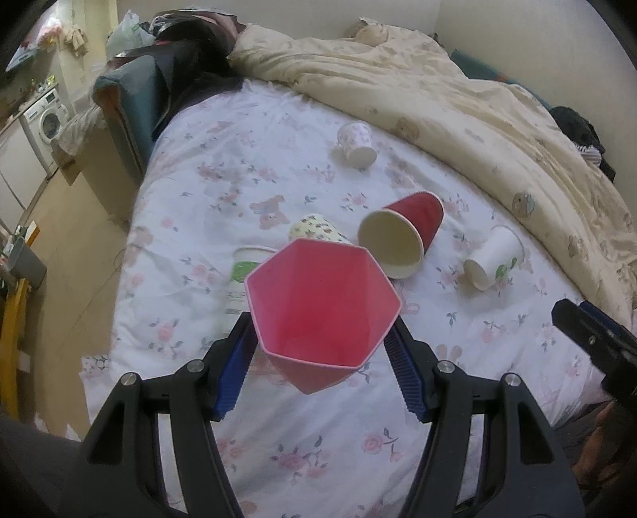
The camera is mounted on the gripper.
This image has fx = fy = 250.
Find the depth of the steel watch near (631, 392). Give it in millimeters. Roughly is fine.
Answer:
I don't see any steel watch in this image.
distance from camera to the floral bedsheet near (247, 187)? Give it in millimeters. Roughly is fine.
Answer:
In camera coordinates, the floral bedsheet near (247, 187) has a depth of 362 millimeters.
